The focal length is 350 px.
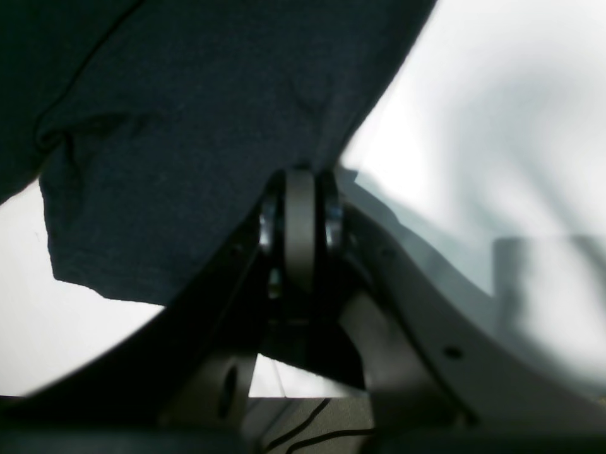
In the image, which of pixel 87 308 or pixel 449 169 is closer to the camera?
pixel 449 169

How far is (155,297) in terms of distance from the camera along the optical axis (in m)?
0.159

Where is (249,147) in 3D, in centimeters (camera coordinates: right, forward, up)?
(-2.0, 13.0, 3.0)

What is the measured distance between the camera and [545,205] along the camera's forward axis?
91 millimetres

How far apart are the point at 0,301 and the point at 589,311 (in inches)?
13.71

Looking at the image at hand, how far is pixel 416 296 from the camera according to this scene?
6.9 cm

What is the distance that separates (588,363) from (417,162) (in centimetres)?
7.4

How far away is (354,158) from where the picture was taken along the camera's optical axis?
0.358 feet

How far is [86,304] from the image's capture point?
0.199 meters

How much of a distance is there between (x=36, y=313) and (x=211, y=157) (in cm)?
19.6

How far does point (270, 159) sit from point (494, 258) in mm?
80

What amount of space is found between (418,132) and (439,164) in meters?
0.011

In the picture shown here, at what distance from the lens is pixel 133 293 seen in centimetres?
16.5

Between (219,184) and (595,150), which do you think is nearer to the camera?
(595,150)

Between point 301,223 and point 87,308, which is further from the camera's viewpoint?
point 87,308

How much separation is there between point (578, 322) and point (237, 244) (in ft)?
0.312

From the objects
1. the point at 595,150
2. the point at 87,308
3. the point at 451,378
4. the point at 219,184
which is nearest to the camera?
the point at 451,378

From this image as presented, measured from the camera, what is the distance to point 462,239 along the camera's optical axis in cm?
10.3

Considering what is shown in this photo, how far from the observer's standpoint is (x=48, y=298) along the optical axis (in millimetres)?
224

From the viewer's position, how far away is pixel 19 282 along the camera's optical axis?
9.39 inches

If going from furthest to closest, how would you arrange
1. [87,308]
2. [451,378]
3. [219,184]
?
[87,308], [219,184], [451,378]

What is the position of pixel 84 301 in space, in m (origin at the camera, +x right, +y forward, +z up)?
(-0.125, 0.200, -0.042)

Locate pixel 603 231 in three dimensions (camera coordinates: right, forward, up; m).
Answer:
(0.076, 0.086, -0.001)
